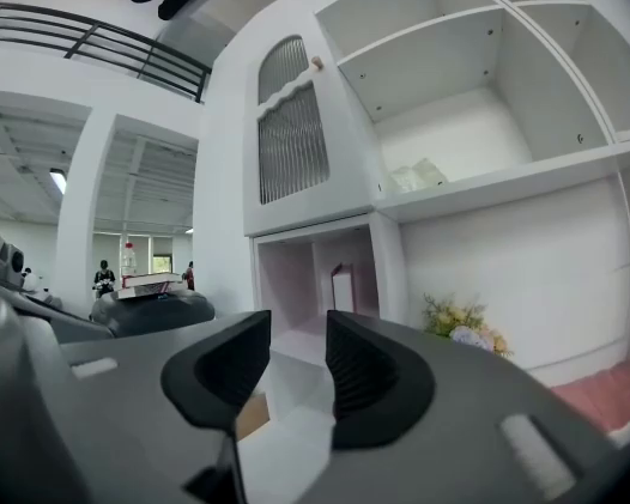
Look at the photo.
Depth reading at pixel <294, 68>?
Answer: Pixel <294, 68> sits 11.9 inches from the camera.
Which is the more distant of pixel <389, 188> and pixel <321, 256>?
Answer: Ranking pixel <389, 188> and pixel <321, 256> by depth, the farther comes out as pixel <321, 256>.
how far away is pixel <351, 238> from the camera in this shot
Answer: The camera is separated from pixel <351, 238> by 20.1 inches.
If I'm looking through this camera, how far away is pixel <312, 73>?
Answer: From the viewpoint of this photo, pixel <312, 73> is 10.8 inches away.
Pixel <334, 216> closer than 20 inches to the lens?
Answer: Yes
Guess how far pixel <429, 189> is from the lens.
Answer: From the viewpoint of this photo, pixel <429, 189> is 8.2 inches away.
